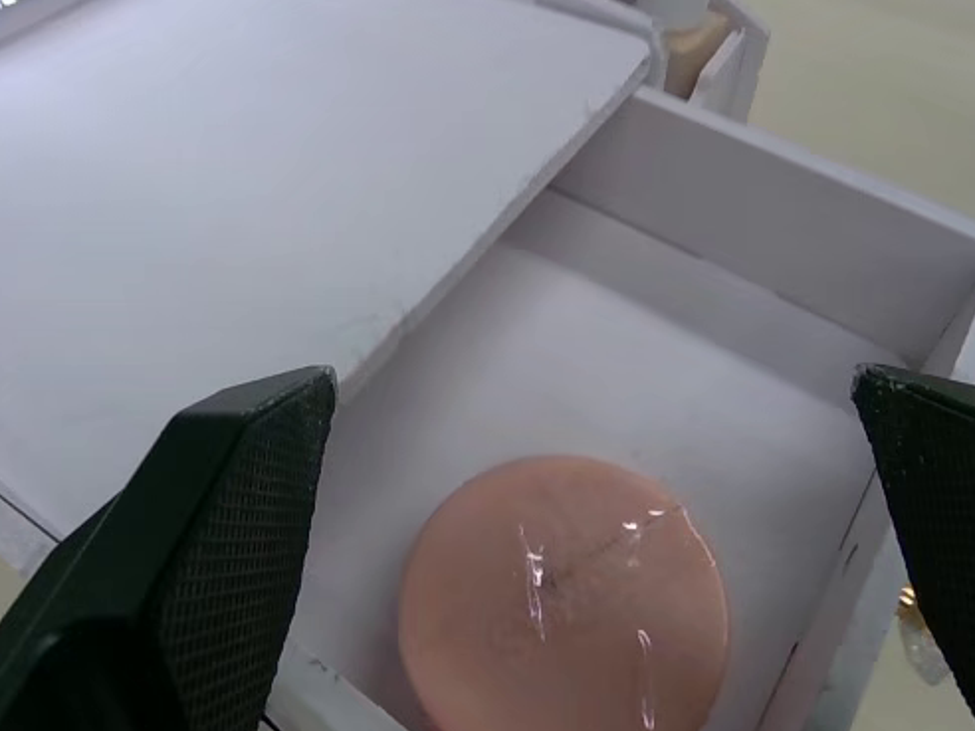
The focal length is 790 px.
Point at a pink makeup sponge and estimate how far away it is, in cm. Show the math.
Position in the image: (565, 611)
Endpoints: (399, 622), (728, 622)
Span in the image = 728 - 399 = 329 px
True span: about 5.1 cm
Distance from the camera = focal length * true span / span in the image = 790 * 5.1 / 329 = 12.2 cm
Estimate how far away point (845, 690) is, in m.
0.10
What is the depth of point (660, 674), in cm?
11.6
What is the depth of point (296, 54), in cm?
17.1
